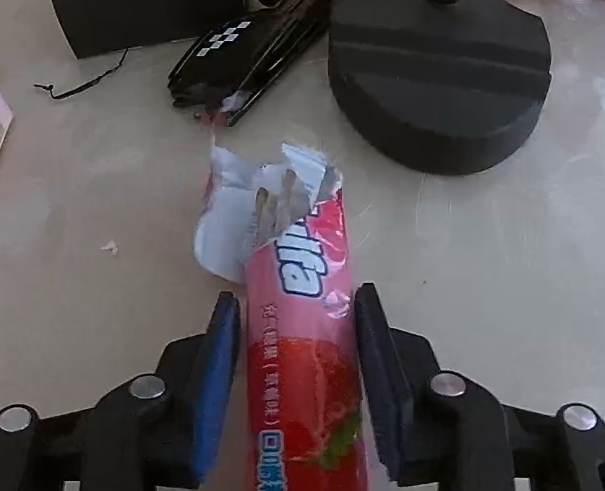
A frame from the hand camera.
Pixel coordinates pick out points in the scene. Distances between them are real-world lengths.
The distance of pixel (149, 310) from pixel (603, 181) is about 0.174 meters.
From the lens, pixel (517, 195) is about 0.147 meters away.
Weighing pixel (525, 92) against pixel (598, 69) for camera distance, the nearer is pixel (525, 92).
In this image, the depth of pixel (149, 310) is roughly 0.133 meters.
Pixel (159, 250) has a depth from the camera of 0.144 meters.
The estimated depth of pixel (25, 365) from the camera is 0.124 meters.
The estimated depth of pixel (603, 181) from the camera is 0.147 meters.
